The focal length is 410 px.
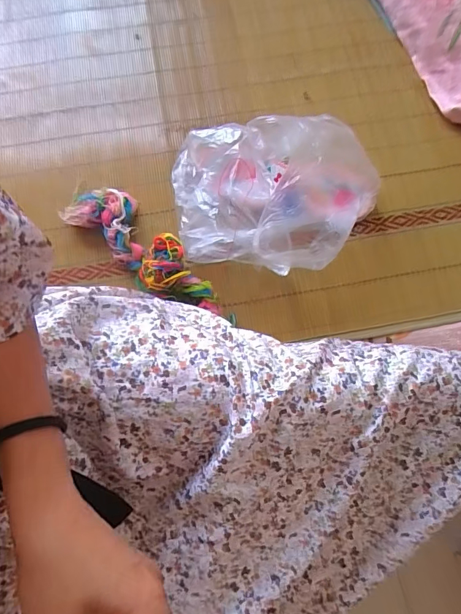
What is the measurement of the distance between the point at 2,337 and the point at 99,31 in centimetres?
61.8

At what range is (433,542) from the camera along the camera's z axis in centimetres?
100.3

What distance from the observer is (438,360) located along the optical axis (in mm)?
451

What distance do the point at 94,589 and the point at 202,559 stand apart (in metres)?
0.261

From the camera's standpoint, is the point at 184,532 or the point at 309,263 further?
the point at 309,263

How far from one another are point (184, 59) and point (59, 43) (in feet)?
0.649

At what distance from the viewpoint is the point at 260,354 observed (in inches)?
16.47

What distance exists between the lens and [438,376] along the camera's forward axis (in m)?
0.441

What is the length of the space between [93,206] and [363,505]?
499 mm

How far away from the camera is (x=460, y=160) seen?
1.958ft

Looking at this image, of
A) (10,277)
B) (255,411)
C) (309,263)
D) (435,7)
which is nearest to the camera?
(10,277)

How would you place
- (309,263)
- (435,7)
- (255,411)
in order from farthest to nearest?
1. (435,7)
2. (309,263)
3. (255,411)

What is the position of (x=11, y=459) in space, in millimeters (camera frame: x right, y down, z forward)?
(-122, 85, 227)

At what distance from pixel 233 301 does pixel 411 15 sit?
51.9cm

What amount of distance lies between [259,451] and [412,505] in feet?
0.708

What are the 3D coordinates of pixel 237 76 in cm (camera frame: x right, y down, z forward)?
(1.1, -35.8, 63.4)

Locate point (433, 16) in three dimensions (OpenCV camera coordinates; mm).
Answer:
(296, -424, 595)

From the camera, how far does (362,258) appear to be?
55.4 cm

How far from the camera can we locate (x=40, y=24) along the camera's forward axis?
2.153 feet

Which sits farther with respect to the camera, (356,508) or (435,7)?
(435,7)

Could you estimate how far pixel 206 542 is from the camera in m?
0.427

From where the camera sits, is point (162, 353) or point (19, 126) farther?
point (19, 126)

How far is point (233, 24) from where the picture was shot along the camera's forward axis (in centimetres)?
64.5
